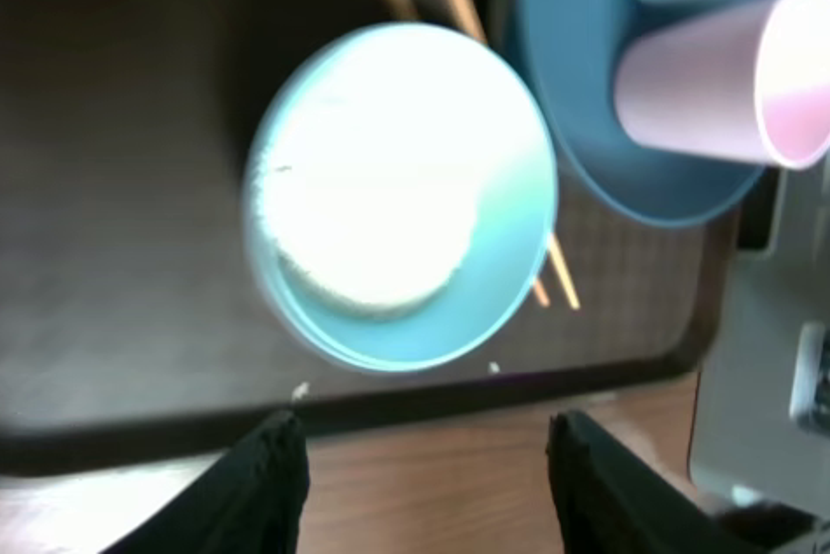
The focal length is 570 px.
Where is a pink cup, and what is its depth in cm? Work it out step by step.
Pixel: (734, 79)
Opposite edges: (713, 14), (763, 163)
Span in pixels = √((763 − 713)² + (163 − 14)²) = 157 px
True span ≈ 6.9 cm
Depth = focal length × true span / span in pixels = 570 × 6.9 / 157 = 25.1 cm
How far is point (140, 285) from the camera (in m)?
0.198
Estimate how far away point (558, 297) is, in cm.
30.1
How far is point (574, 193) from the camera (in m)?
0.296
